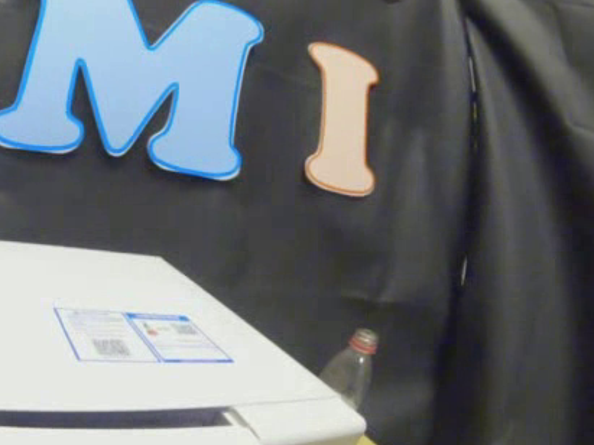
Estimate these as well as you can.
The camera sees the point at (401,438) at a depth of 939 mm.
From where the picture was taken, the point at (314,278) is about 773 mm away.
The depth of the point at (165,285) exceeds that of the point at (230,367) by 107 mm.
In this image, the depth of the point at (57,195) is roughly 490 mm.
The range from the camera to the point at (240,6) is 661 mm.
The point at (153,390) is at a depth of 177 mm.
